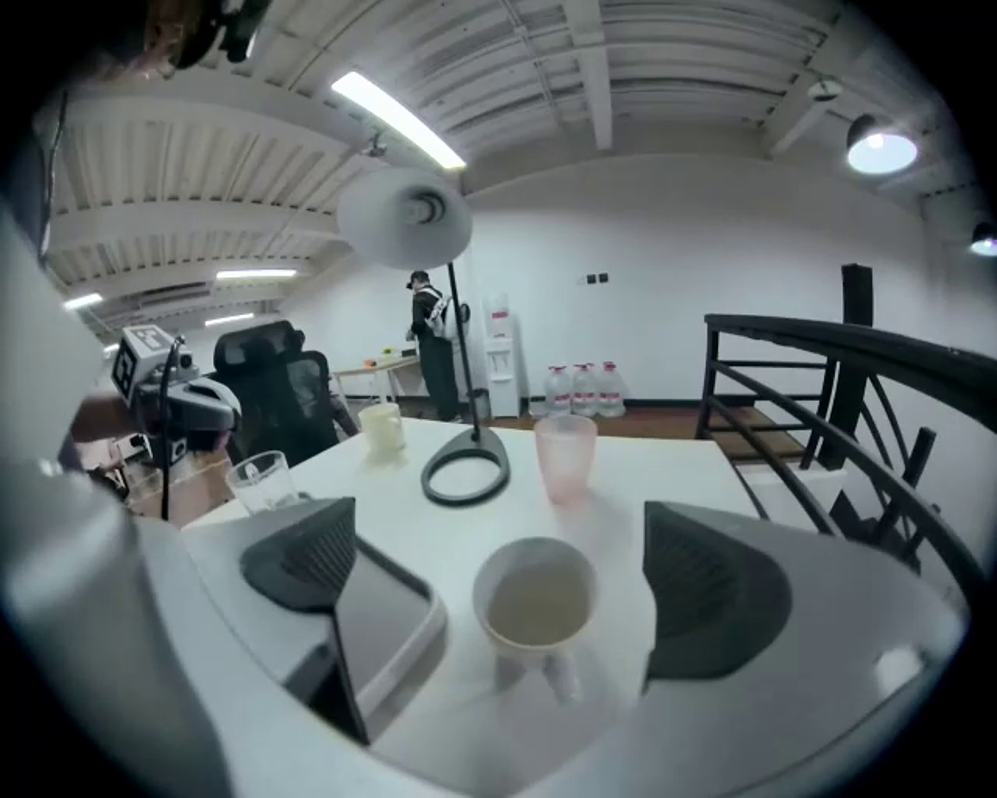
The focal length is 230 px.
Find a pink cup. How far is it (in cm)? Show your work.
Location: (558, 441)
Edge pixels: (539, 459), (592, 459)
Apparent size = 592 - 539 = 53 px
Actual size ≈ 6.3 cm
Depth = focal length · actual size / apparent size = 230 · 6.3 / 53 = 27.3 cm
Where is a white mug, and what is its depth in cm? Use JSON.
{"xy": [379, 420], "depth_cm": 44.3}
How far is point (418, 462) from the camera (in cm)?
42.4
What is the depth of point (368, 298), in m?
3.143
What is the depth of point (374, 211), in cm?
18.6
